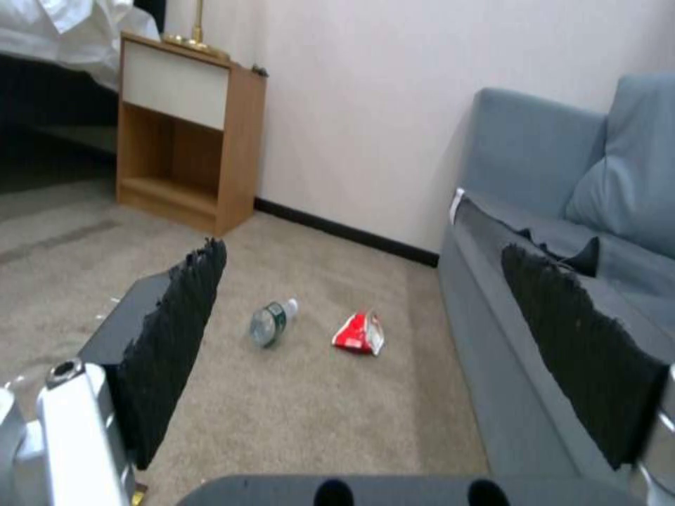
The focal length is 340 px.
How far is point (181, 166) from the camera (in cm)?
146.8
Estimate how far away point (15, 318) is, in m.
0.63
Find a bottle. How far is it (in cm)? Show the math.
Pixel: (271, 323)
Opposite edges: (259, 309), (285, 329)
Apparent span = √((285 - 259)² + (329 - 309)²) = 33 px
Actual span ≈ 7.0 cm
Distance = focal length · actual span / apparent span = 340 · 7.0 / 33 = 72.1 cm
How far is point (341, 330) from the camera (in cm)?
85.4
